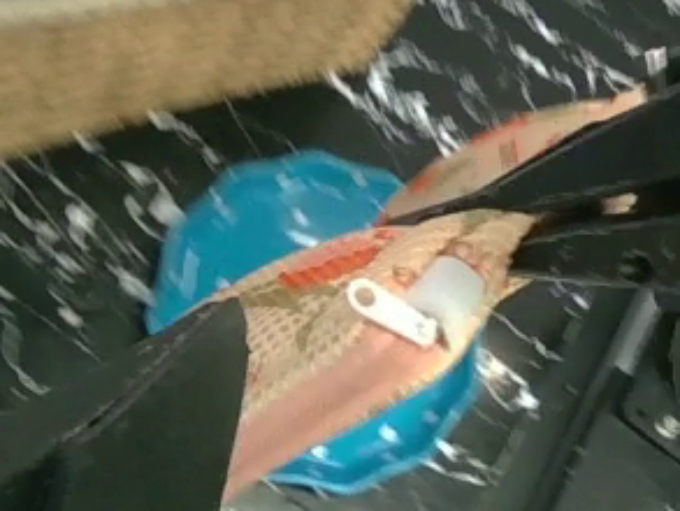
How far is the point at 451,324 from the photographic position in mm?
203

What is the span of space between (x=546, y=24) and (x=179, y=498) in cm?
62.5

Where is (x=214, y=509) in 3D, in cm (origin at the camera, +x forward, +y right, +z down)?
(13.7, -1.8, 3.7)

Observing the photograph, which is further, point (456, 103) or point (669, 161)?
point (456, 103)

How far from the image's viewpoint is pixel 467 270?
21.4 cm

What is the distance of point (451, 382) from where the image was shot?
54.9 centimetres

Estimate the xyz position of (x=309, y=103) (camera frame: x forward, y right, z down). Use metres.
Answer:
(0.594, -0.018, -0.099)

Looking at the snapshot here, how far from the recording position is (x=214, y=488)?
0.446ft

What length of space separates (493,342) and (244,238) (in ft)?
0.570

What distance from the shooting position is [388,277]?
0.208 meters

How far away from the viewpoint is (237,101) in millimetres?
578

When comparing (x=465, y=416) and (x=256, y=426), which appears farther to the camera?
(x=465, y=416)

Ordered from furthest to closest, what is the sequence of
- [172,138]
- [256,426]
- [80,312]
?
[172,138]
[80,312]
[256,426]

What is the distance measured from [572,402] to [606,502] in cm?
6.7

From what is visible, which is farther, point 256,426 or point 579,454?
point 579,454

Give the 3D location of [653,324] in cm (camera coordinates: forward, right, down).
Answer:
(62.8, 22.4, 5.0)

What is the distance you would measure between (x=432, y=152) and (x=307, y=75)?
0.323 feet

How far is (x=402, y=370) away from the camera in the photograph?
196mm

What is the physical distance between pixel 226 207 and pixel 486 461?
22.1cm

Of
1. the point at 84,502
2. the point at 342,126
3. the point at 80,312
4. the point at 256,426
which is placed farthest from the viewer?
the point at 342,126

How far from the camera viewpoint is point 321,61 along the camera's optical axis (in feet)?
1.897

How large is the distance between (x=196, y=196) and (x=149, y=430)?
0.452 metres

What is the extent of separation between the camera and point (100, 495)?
3.69 inches
